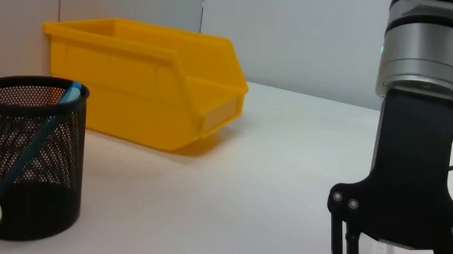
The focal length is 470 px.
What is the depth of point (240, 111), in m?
0.603
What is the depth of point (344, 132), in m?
0.681
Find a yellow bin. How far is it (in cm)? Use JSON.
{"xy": [167, 86], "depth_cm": 50.3}
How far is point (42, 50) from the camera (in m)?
0.564
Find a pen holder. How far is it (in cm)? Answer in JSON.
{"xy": [30, 137], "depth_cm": 33.2}
